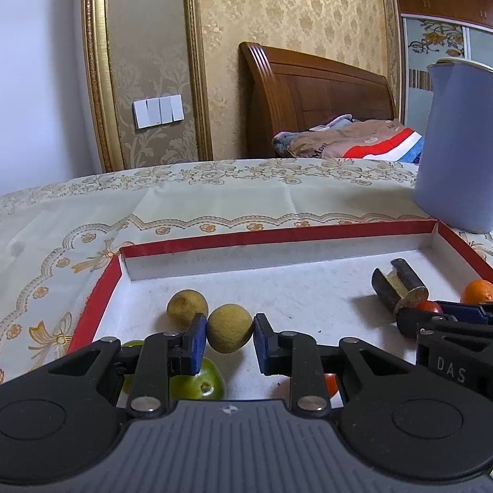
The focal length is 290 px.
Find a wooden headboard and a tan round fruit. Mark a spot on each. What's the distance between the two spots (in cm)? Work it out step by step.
Wooden headboard: at (300, 91), depth ≈ 114.1 cm
Tan round fruit: at (228, 324), depth ≈ 14.0 cm
Offset across the image ≈ 85.2 cm
Depth offset = 114.1 - 14.0 = 100.1 cm
Total distance = sqrt(offset across the image^2 + depth offset^2) = sqrt(85.2^2 + 100.1^2) = 131.4 cm
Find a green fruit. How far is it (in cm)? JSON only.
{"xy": [208, 385], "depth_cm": 13.0}
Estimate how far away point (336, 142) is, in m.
0.987
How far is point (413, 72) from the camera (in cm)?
229.6
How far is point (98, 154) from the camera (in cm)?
74.2
